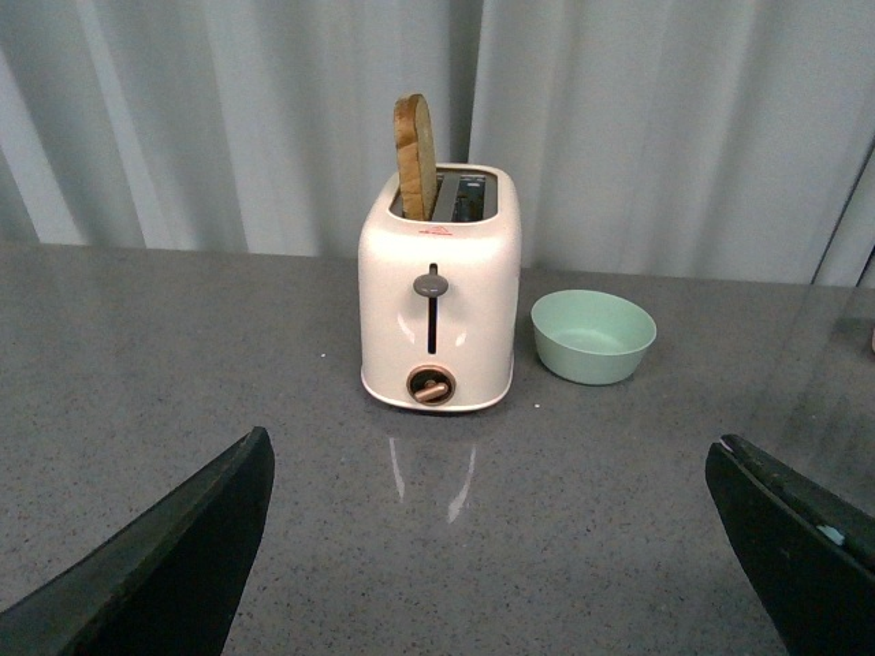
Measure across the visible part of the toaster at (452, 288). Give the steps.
Real size: about 11.9 cm
Opposite edges: (360, 288), (517, 288)
Size in pixels = 517 - 360 = 157 px
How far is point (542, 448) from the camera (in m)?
0.440
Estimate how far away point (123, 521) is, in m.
0.370
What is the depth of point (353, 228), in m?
0.727
